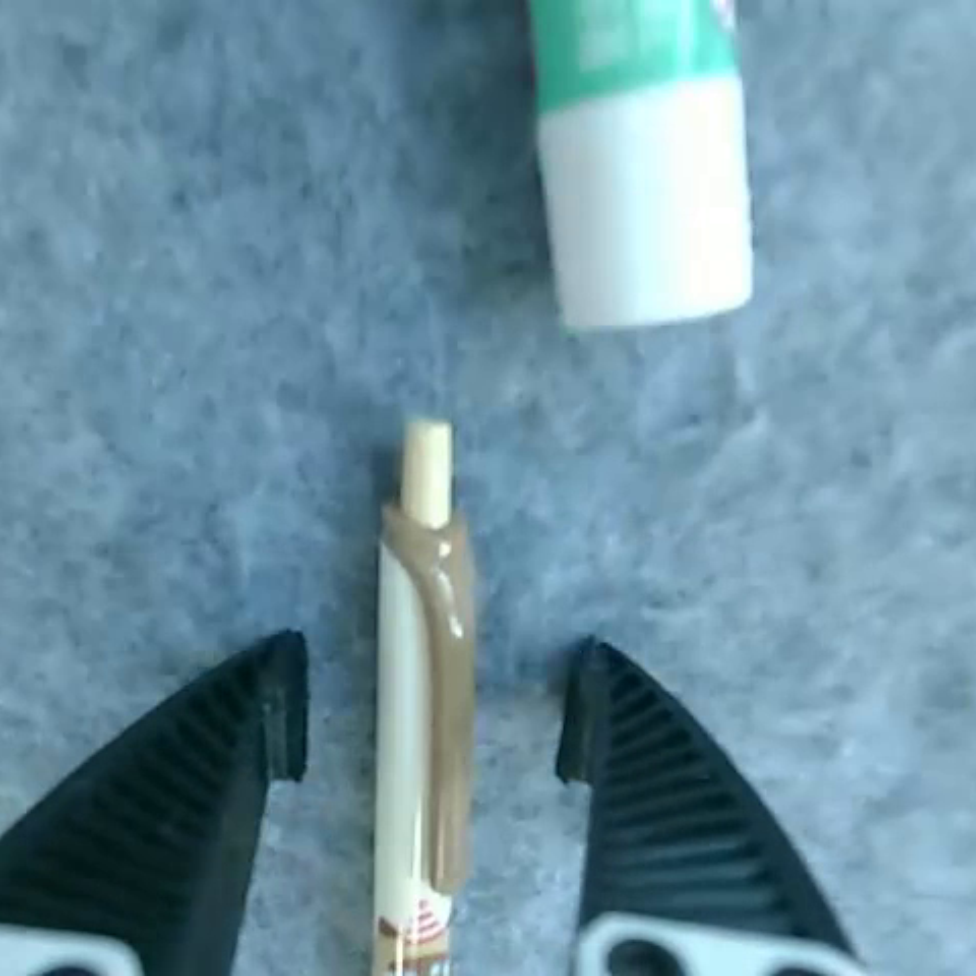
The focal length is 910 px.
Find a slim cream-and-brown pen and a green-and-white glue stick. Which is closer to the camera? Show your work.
Slim cream-and-brown pen: pixel (423, 611), depth ≈ 11.4 cm
Green-and-white glue stick: pixel (641, 163), depth ≈ 8.9 cm
Depths: 8.9 < 11.4
Closer: green-and-white glue stick
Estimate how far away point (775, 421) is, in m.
0.112
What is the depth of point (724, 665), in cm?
12.0
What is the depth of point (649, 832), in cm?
8.9
